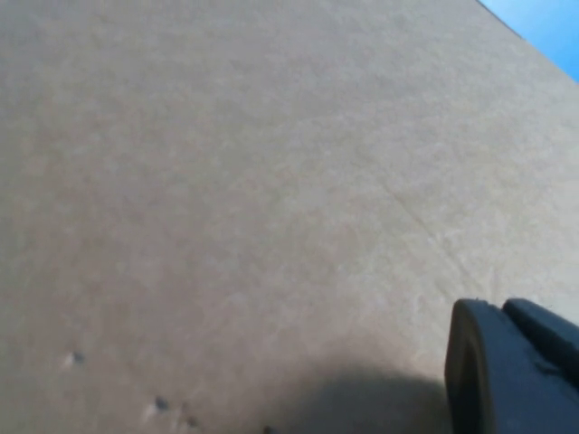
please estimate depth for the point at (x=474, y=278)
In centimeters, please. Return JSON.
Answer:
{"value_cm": 15}
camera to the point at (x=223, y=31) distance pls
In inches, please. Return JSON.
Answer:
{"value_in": 7}
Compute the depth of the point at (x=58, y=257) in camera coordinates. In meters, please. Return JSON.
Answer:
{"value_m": 0.11}
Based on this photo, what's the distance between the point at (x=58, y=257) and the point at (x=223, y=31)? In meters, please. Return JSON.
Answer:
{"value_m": 0.11}
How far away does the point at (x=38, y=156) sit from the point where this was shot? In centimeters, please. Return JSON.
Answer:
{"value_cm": 12}
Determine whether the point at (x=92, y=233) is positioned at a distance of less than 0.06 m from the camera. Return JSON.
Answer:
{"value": false}
